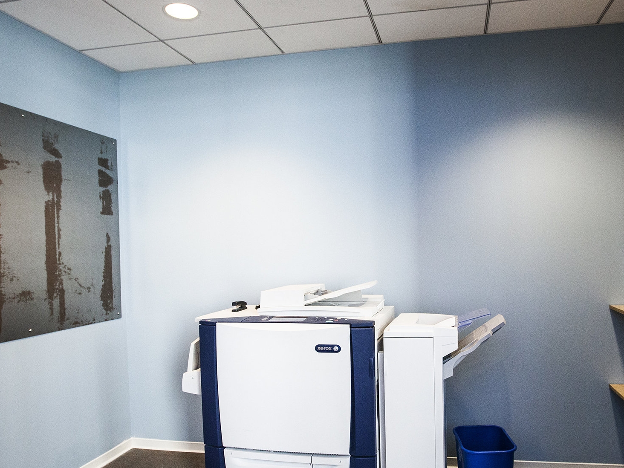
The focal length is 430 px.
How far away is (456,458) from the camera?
7.67ft

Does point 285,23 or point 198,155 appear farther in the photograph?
point 198,155

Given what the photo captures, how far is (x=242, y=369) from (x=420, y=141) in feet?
5.11

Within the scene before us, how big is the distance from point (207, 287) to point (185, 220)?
455mm

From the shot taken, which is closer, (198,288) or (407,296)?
(407,296)

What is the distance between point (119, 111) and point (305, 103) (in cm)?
128

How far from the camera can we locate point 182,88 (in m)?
2.95

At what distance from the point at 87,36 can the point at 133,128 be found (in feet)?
1.97

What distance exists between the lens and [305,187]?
2.67 metres

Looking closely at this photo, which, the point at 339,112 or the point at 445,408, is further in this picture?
the point at 339,112

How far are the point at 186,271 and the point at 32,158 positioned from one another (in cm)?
99

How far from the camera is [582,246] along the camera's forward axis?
84.3 inches

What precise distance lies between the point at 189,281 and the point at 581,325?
2377mm

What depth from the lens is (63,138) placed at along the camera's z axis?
8.81 ft

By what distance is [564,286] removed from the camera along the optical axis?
7.12 ft

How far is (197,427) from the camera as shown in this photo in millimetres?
2907

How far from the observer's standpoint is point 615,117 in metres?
2.08

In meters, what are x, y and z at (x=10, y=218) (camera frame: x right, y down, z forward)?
(-1.42, -0.08, 2.39)

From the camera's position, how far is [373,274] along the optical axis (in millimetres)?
2526

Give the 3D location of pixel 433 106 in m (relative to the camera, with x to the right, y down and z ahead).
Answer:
(0.72, -0.75, 2.41)

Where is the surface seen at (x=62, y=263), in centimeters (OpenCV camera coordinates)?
(-132, 16, 264)
